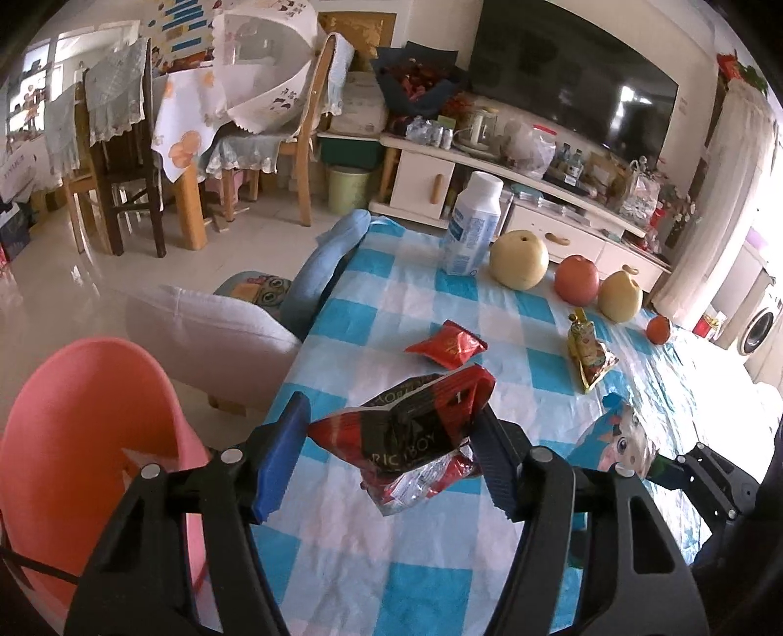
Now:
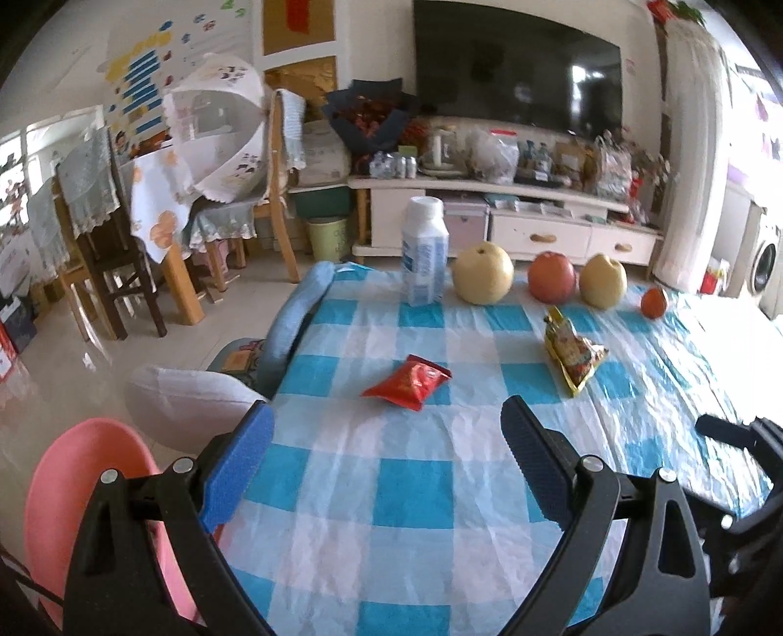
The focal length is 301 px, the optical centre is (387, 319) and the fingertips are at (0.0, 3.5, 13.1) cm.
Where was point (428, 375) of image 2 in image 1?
[469, 344]
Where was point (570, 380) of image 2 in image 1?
[585, 378]
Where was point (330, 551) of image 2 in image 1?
[362, 509]
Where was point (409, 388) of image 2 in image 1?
[456, 353]
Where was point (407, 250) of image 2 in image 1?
[460, 220]
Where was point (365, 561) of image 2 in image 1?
[398, 521]
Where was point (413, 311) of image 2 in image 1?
[449, 279]
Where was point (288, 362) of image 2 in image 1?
[321, 303]
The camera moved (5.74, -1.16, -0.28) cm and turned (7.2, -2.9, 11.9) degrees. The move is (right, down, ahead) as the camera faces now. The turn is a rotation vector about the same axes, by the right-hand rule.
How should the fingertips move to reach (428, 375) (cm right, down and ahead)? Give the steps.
Same point in image 1: (469, 344)
Lens distortion: small
Without the rotation = (469, 344) rotated by (-7.2, 2.9, -11.9) degrees = (494, 363)
Disparity in x = 494 − 428 = 66 px
Pixels from centre = 494 − 387 = 107 px
Depth = (focal length × move right − pixels from centre × move ahead) / disparity = (301 × 5.74 − 107 × (-0.28)) / 66 = (1727.74 − (-29.96)) / 66 = 1757.7 / 66 = 26.6 cm
Right of the camera = (x − centre x) × depth / focal length = (428 − 387) × 26.6 / 301 = 3.6 cm
Down from the camera = (y − centre y) × depth / focal length = (375 − 319) × 26.6 / 301 = 4.9 cm
From the fingertips = (right, down, depth) − fingertips = (3.6, 4.9, 26.6) − (0.0, 3.5, 13.1) = (3.6, 1.4, 13.5) cm
Is that point where the fingertips would close? no
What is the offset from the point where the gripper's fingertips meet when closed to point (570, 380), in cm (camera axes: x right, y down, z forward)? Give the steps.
Same point in image 1: (585, 378)
Lens distortion: too large to triangulate
Depth ≈ 25.7 cm
Right of the camera ≈ 18.5 cm
Down from the camera ≈ 6.2 cm
From the fingertips = (right, down, depth) − fingertips = (18.5, 6.2, 25.7) − (0.0, 3.5, 13.1) = (18.5, 2.7, 12.6) cm
Is that point where the fingertips would close? no
